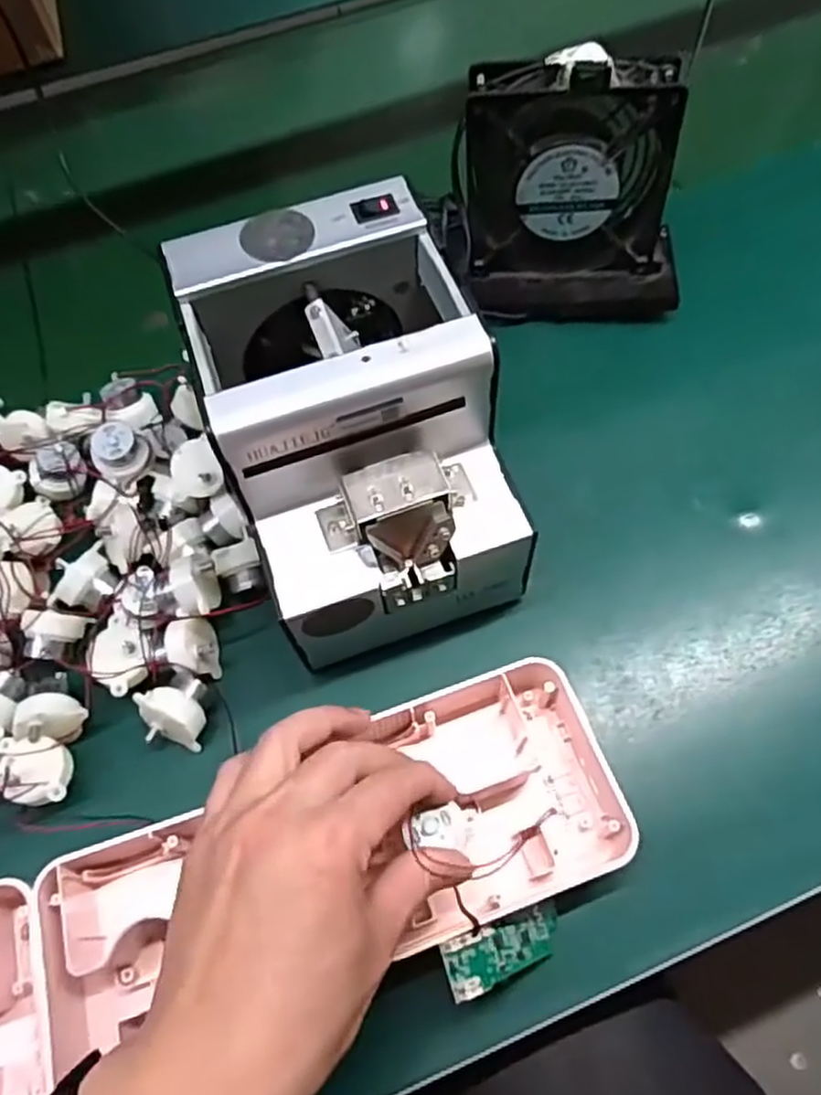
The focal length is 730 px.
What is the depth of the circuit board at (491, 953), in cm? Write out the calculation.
Edges: (445, 971), (555, 927)
True size ≈ 5.1 cm
Size in pixels = √((555 − 445)² + (971 − 927)²) = 118 px
Distance from the camera = focal length × true size ÷ size in pixels = 730 × 5.1 ÷ 118 = 31.6 cm
